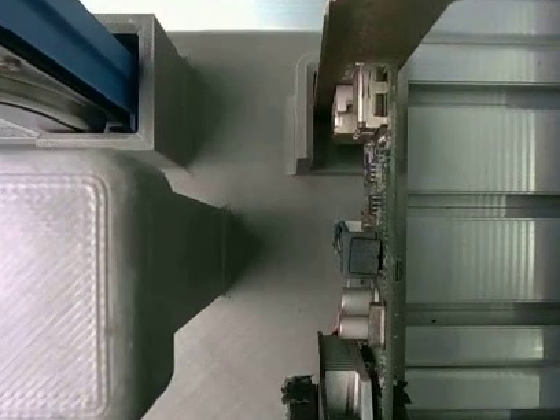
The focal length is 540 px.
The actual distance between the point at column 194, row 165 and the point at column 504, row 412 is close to 14.4 cm.
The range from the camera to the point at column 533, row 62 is 19.3 cm.
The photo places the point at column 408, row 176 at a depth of 19.4 cm.
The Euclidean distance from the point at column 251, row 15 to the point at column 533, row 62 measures 10.3 cm.
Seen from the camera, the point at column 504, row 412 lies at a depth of 19.0 cm.
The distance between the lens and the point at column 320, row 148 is 18.1 cm.
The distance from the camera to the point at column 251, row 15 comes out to 19.9 cm.
